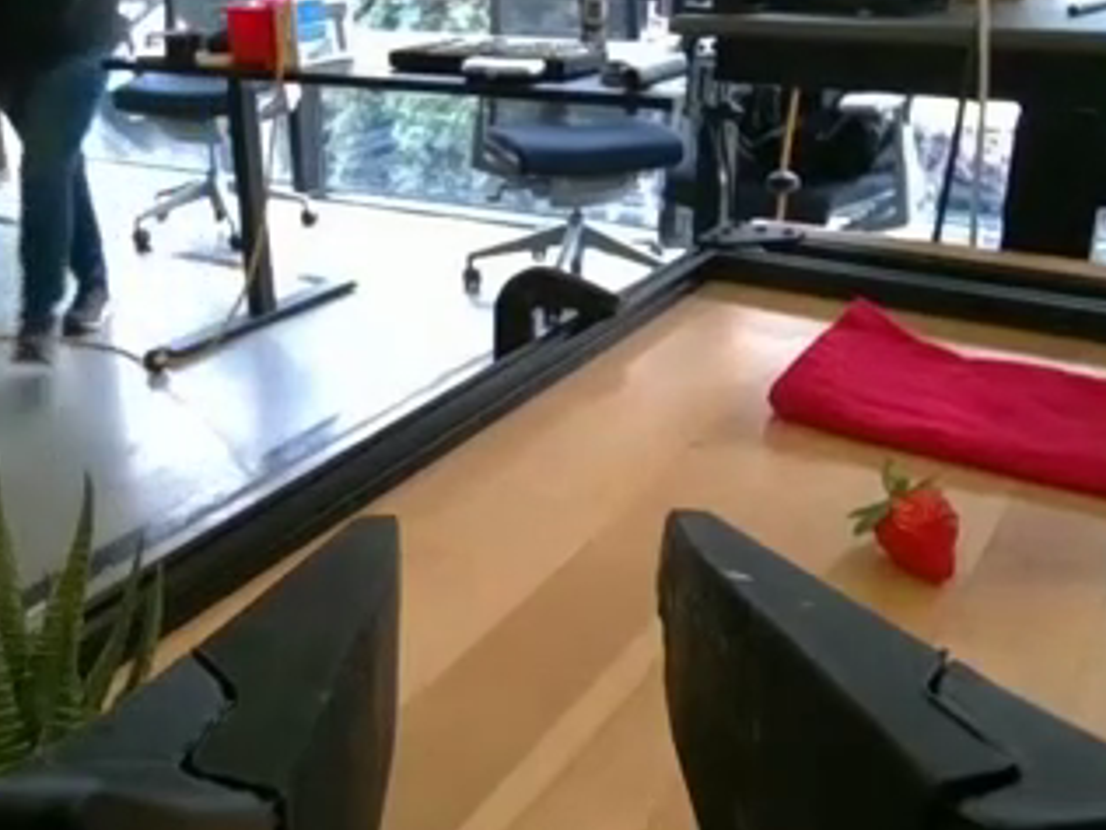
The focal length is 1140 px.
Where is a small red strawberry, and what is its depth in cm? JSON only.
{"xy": [908, 520], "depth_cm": 45.9}
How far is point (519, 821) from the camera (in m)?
0.345
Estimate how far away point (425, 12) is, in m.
3.770
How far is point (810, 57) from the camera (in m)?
1.086
